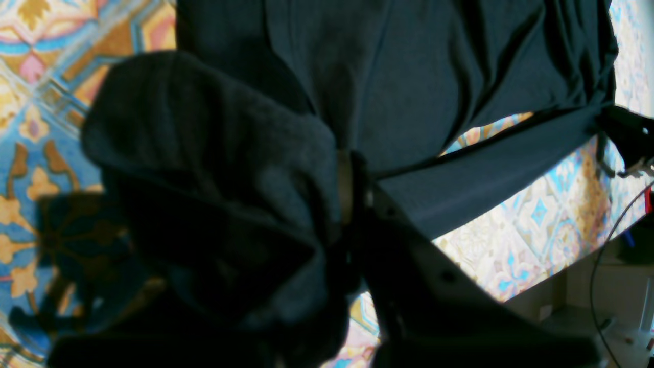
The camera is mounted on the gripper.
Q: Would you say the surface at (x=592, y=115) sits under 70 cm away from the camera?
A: Yes
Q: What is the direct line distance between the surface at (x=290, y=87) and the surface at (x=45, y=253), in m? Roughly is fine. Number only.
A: 0.14
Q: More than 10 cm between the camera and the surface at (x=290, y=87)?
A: Yes
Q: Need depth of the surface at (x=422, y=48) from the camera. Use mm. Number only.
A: 222
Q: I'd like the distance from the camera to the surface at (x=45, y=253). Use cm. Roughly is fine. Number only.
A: 13
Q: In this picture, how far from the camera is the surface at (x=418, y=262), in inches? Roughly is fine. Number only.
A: 3
